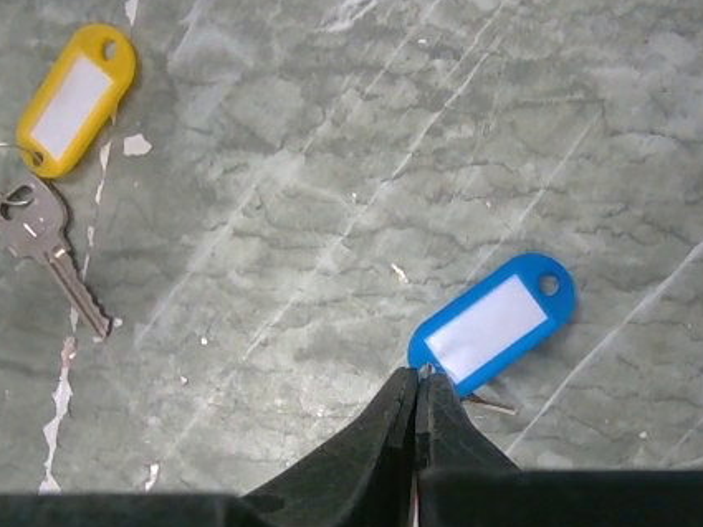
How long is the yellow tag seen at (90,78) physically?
around 49 mm
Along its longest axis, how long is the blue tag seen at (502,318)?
Roughly 43 mm.
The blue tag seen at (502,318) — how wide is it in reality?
Looks like 22 mm.
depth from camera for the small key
It's roughly 195 mm from the lens.
